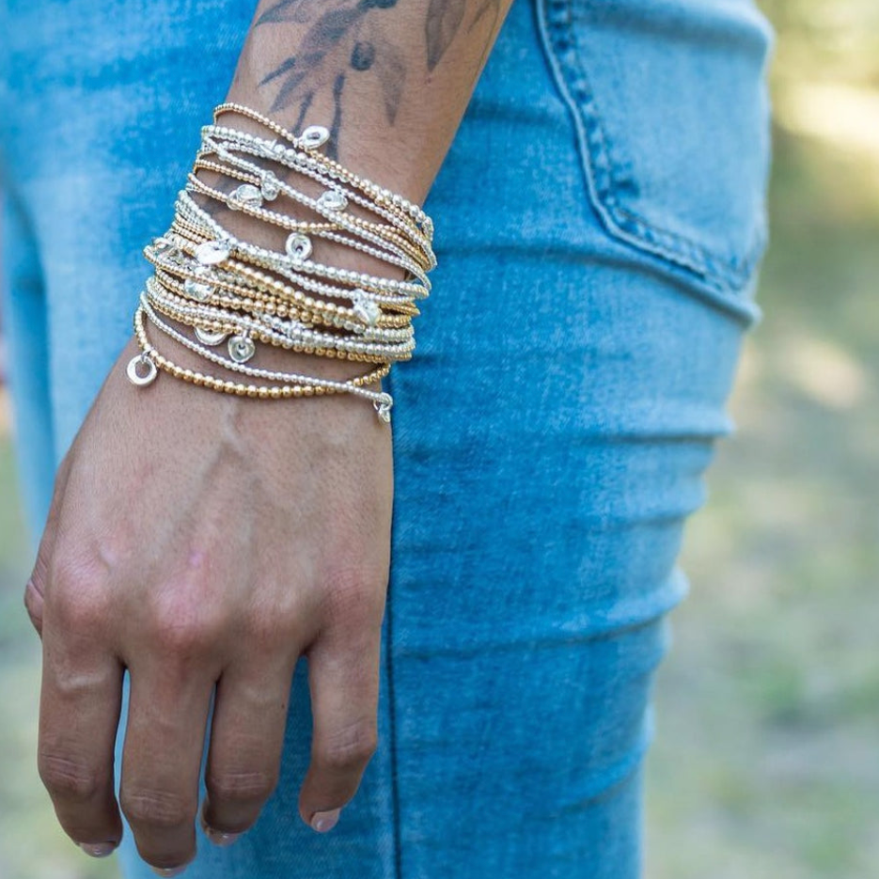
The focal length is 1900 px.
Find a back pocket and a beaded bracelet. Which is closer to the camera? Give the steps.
Back pocket: at (659, 61), depth ≈ 56.7 cm
Beaded bracelet: at (287, 277), depth ≈ 47.8 cm
Depths: 47.8 < 56.7
Closer to the camera: beaded bracelet
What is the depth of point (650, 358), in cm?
54.9
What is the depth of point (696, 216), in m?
0.568
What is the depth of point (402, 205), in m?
0.486
